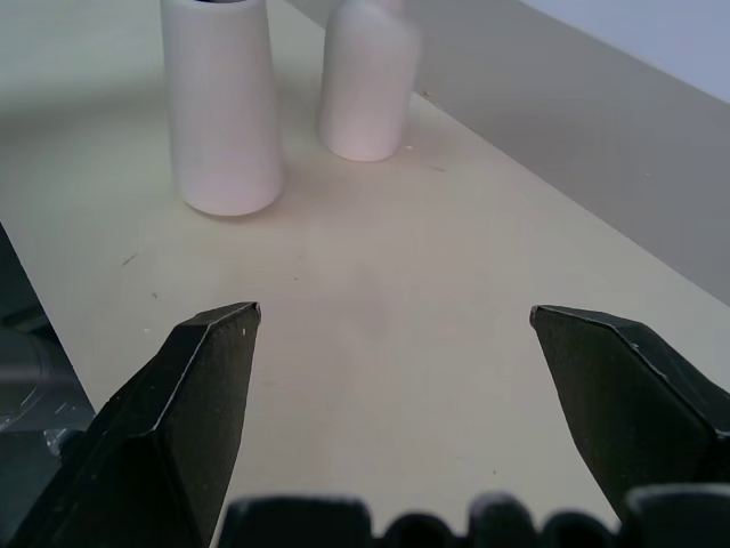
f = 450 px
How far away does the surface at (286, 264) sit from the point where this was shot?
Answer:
About 0.318 m.
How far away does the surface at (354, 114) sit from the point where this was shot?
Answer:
About 0.360 m.
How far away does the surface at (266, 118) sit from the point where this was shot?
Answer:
About 0.287 m.
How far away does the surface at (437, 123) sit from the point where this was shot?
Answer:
About 0.481 m.
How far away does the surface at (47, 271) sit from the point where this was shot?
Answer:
About 0.282 m.
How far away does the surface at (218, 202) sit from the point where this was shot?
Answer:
About 0.306 m.
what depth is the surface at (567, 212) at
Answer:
About 0.417 m.
